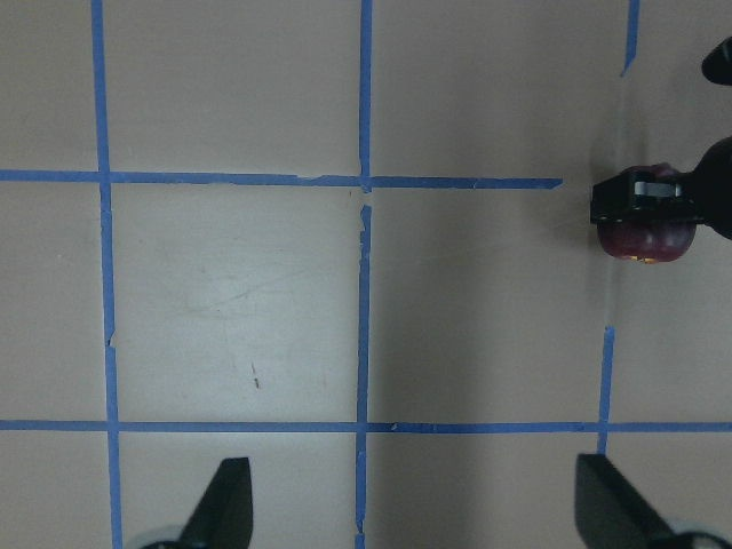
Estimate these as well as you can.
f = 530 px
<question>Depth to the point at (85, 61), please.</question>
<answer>18.5 in</answer>
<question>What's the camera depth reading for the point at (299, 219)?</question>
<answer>19.4 in</answer>
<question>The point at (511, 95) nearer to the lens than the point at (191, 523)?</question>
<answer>no</answer>
